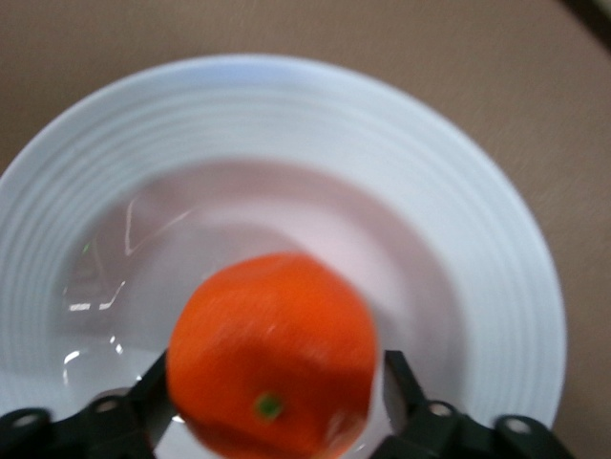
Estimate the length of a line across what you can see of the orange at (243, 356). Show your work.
Actual span ≈ 6.6 cm
Opposite edges: (167, 356), (377, 356)
Apparent span = 377 − 167 = 210 px
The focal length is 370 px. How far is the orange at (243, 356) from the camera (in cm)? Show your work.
Distance = focal length × actual span ÷ apparent span = 370 × 6.6 ÷ 210 = 11.6 cm
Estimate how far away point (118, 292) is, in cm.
15.6
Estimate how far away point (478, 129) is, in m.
0.135
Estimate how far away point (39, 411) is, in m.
0.103
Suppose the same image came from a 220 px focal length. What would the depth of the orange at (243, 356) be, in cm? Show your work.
Distance = focal length × actual span ÷ apparent span = 220 × 6.6 ÷ 210 = 6.9 cm
